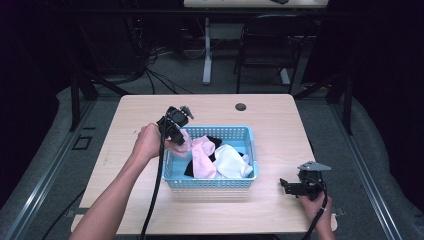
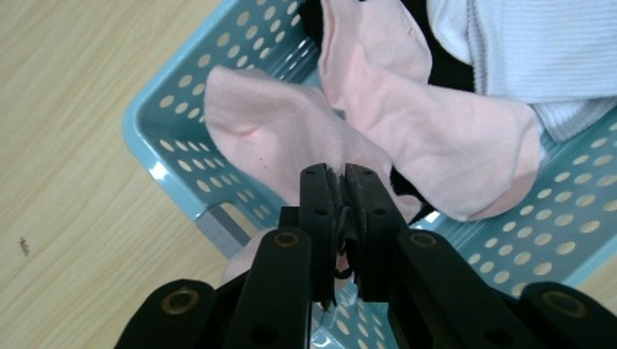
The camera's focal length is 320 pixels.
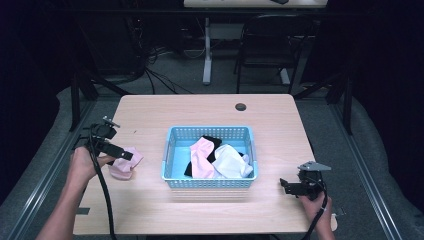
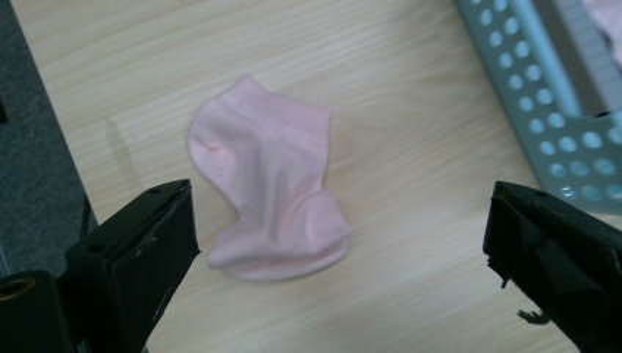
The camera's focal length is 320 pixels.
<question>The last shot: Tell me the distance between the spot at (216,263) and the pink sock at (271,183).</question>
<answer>They're about 6.4cm apart.</answer>
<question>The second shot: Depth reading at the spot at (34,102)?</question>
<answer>Roughly 25.2cm.</answer>
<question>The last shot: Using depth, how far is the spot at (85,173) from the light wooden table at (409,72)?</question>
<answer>Just about 23.0cm.</answer>
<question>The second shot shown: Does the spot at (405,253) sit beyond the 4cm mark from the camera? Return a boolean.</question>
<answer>True</answer>
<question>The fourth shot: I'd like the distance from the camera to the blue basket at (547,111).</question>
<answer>Around 18.3cm.</answer>
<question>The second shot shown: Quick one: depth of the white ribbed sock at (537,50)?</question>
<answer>Estimated at 19.1cm.</answer>
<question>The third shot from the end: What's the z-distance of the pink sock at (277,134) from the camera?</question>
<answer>Maybe 14.1cm.</answer>
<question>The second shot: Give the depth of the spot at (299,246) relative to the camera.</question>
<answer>Looks like 7.1cm.</answer>
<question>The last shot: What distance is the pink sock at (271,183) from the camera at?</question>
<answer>About 21.3cm from the camera.</answer>
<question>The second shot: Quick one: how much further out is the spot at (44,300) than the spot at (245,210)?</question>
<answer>6.6cm, approximately.</answer>
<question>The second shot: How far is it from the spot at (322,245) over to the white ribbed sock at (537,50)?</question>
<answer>19.8cm</answer>
